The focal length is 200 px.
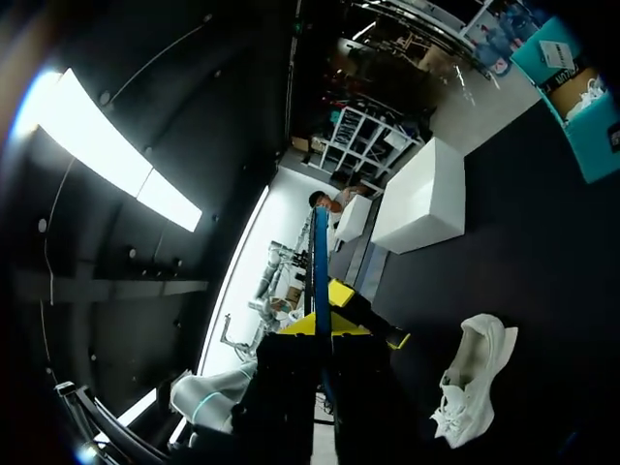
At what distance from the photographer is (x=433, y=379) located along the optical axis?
0.348 metres

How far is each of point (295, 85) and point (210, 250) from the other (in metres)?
4.293

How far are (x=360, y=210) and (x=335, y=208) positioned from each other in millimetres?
654

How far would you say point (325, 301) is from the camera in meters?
0.107

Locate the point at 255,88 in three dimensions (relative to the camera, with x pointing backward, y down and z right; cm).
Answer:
(-278.2, -270.4, -124.7)

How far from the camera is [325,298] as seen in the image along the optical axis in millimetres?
108

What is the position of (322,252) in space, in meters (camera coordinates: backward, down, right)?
(-0.118, 0.008, -0.001)

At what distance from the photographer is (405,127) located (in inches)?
112.53

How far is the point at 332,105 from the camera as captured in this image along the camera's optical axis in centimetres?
285.6

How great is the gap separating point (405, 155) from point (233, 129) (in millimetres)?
3358

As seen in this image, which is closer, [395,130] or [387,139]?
[395,130]

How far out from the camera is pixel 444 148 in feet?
1.725

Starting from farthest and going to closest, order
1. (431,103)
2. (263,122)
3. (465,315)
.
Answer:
(263,122)
(431,103)
(465,315)

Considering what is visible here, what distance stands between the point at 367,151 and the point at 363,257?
327.3 centimetres

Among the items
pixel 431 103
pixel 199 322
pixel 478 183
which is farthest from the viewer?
pixel 199 322

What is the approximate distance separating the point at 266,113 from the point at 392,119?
249.9cm

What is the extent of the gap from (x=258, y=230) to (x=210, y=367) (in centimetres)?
392.0

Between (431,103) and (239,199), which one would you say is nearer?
(431,103)

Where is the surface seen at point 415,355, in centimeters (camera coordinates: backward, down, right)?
(-46.1, 32.5, 25.3)

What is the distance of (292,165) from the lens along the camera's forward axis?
5.072 metres

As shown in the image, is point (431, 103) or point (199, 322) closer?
point (431, 103)

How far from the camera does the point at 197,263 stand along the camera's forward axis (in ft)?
13.383

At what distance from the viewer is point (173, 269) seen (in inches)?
122.38
